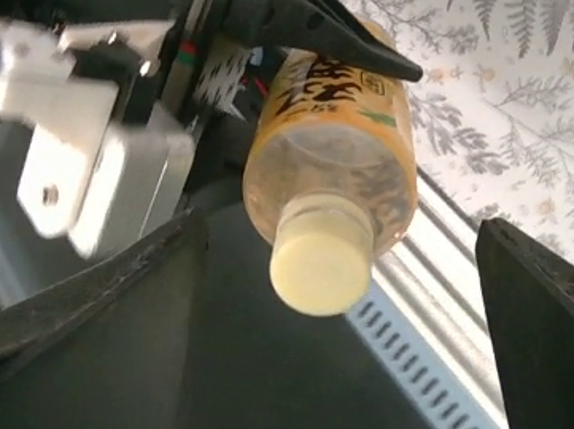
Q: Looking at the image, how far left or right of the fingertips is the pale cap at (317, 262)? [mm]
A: 7 to the left
